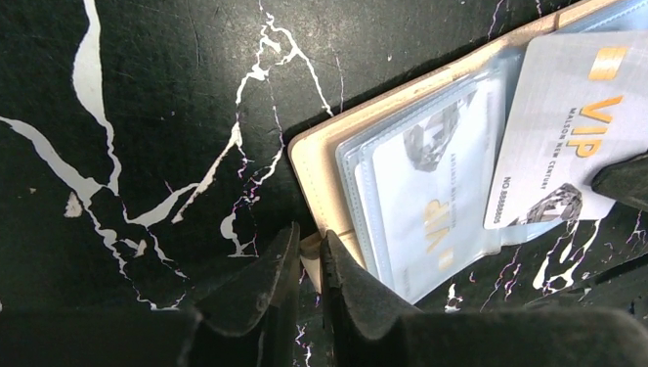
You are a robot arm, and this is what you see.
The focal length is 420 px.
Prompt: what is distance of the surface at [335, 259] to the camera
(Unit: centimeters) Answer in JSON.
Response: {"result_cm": 11.1}

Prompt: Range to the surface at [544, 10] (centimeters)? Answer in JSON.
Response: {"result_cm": 14.4}

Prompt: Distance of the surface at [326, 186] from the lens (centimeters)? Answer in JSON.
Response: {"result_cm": 13.8}

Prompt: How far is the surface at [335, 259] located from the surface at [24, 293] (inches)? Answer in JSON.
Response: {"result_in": 3.6}

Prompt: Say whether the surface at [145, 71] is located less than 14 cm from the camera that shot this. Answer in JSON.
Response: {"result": true}

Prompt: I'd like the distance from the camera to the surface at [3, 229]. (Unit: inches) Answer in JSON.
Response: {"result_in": 4.2}

